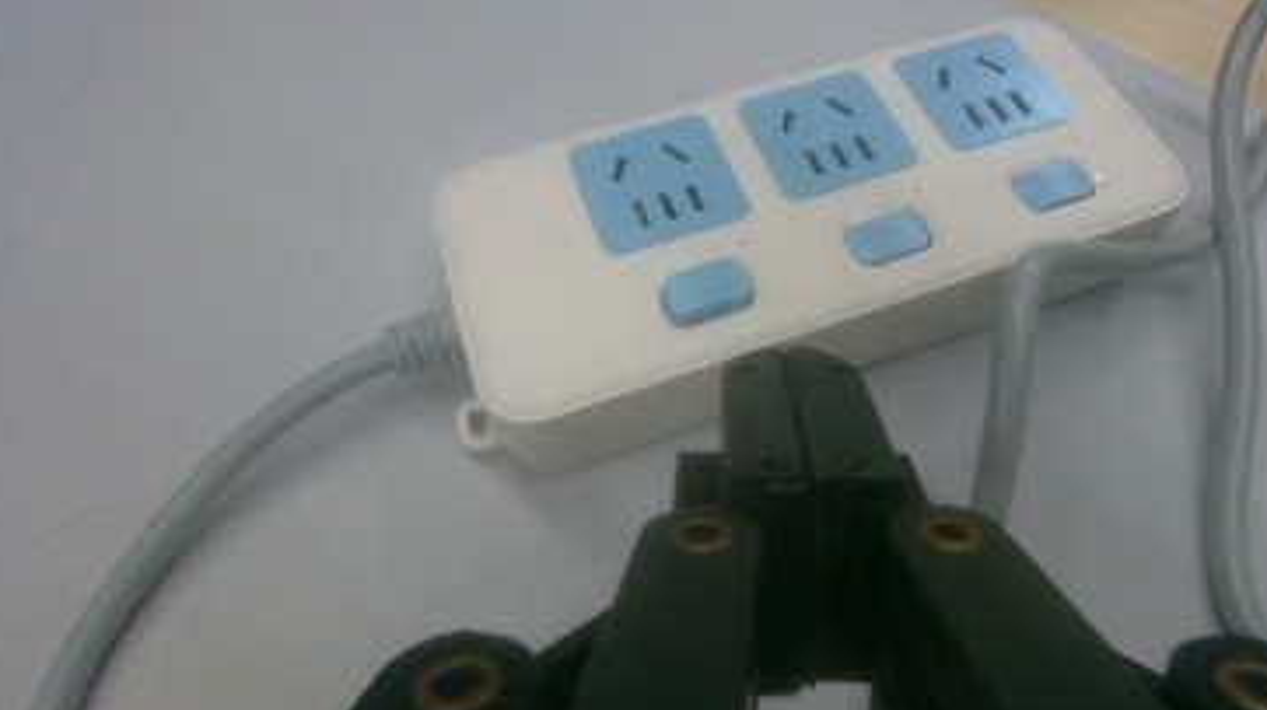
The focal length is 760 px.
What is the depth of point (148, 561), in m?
0.159
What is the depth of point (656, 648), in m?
0.058
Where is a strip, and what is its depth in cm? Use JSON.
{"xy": [799, 204], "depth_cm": 17.0}
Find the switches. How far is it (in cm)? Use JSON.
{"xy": [708, 295], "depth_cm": 15.6}
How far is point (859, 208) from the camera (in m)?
0.170
